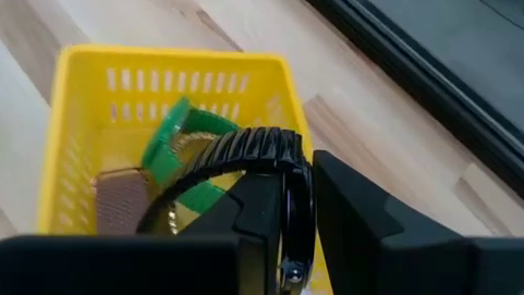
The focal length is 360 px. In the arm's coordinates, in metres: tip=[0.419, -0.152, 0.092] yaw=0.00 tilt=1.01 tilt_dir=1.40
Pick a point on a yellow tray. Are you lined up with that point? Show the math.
Yellow tray: pixel (78, 113)
Going straight down, the gripper lands at: (298, 163)
Gap right in the image ≈ -0.084 m
Gap up in the image ≈ 0.044 m
Image right, in the arm's axes = (cos(yaw), sin(yaw)) = (cos(0.00), sin(0.00)) = (1.000, 0.000)
Image up, in the arm's axes = (-sin(yaw), cos(yaw)) = (0.000, 1.000)
Move = gap right × image right + gap up × image up = -0.084 × (1.000, 0.000) + 0.044 × (0.000, 1.000) = (-0.084, 0.044) m
Goal = tip + move = (0.419, -0.152) + (-0.084, 0.044) = (0.335, -0.108) m
Length of the move = √((-0.084)² + 0.044²) = 0.095 m
Lined up (within 0.02 m)? 0.095 ≥ 0.02, so no
